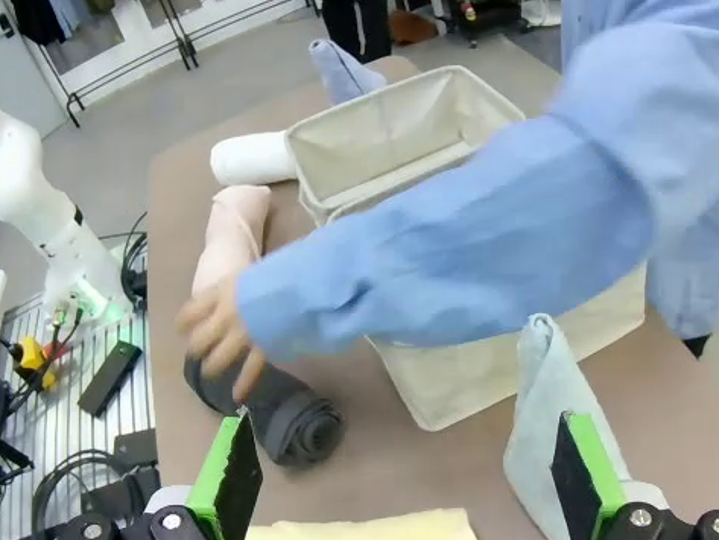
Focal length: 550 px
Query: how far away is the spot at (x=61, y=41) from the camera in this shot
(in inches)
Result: It's 138.7in away.
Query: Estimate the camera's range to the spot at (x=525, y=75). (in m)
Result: About 2.595m.
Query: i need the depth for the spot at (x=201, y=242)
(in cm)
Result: 86.6cm, roughly.
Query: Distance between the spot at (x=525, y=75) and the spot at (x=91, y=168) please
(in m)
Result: About 2.635m.
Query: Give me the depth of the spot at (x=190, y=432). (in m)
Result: I'd say 0.625m.
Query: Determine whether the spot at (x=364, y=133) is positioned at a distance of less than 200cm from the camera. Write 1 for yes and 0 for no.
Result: 1
